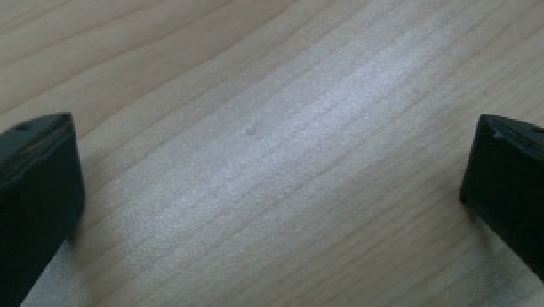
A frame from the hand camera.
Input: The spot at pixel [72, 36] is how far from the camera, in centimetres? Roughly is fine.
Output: 11 cm
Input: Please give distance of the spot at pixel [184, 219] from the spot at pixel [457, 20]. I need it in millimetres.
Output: 103 mm
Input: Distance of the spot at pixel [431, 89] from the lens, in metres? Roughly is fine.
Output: 0.11 m
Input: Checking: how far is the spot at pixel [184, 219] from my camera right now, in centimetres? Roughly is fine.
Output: 10 cm
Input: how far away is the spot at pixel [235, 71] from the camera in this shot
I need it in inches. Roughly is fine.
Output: 4 in
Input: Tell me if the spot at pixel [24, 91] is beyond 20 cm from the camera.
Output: No
